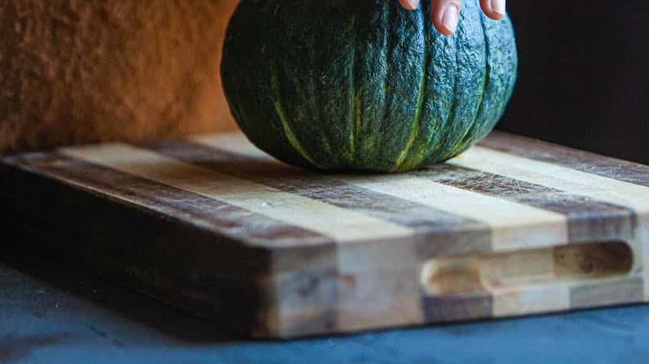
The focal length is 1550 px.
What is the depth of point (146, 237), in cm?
80.6
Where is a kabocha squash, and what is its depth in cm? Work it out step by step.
Pixel: (359, 61)
Endpoints: (229, 30), (509, 95)
Apparent size = √((509 - 229)² + (95 - 30)²) = 287 px
Physical size ≈ 16.1 cm
Distance from the camera = focal length × physical size / apparent size = 1550 × 16.1 / 287 = 87.0 cm
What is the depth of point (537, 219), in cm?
77.1
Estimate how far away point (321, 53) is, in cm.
85.2
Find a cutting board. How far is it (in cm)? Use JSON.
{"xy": [388, 230], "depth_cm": 75.2}
